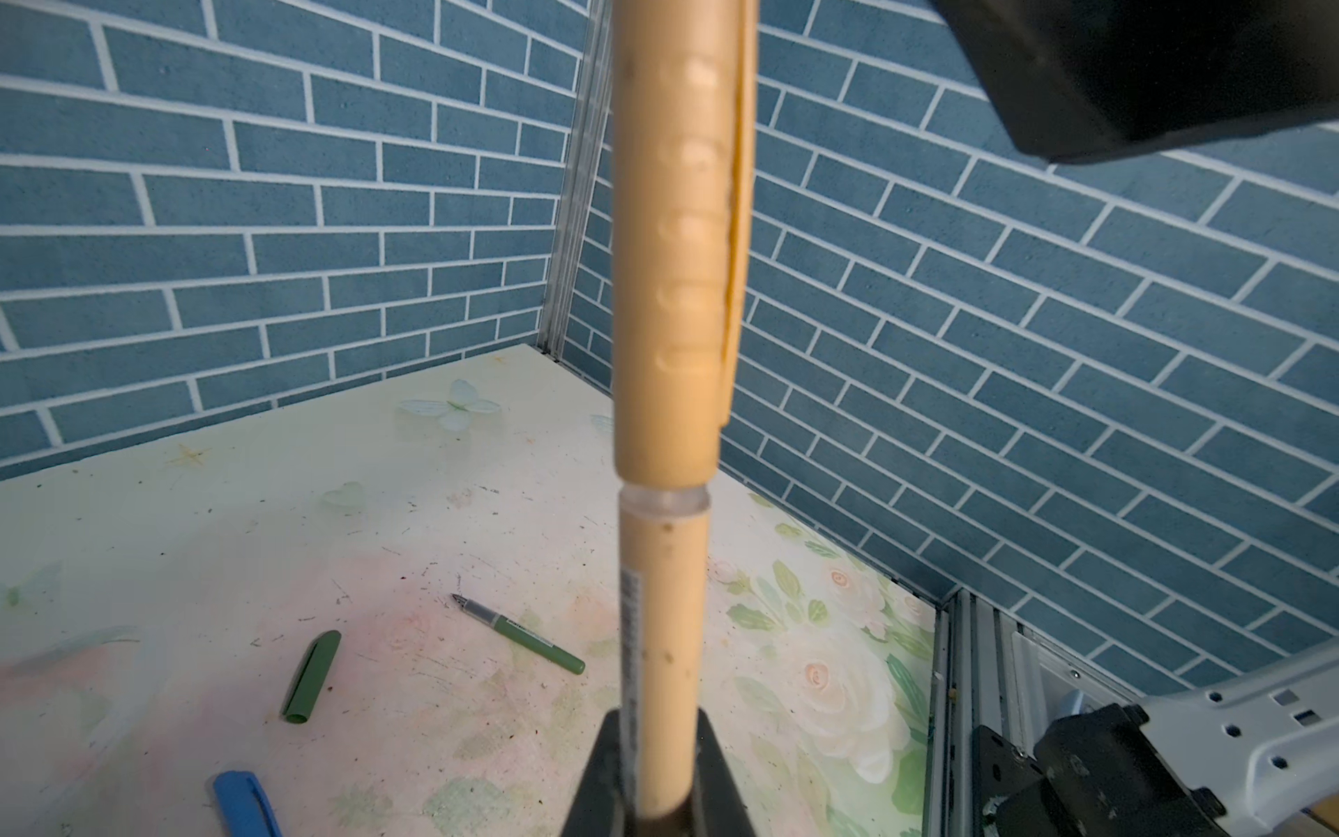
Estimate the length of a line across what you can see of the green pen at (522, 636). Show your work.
Physical span ~ 12.4 cm
Edges: (452, 597), (583, 670)
Span in pixels = sqrt((583 - 452)**2 + (670 - 597)**2) = 150 px
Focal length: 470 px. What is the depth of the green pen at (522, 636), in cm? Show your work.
Depth = focal length * physical span / span in pixels = 470 * 12.4 / 150 = 38.9 cm
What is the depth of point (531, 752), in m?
0.329
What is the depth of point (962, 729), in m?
0.458
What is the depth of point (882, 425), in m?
0.611
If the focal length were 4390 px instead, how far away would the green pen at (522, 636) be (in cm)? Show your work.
Depth = focal length * physical span / span in pixels = 4390 * 12.4 / 150 = 362.9 cm
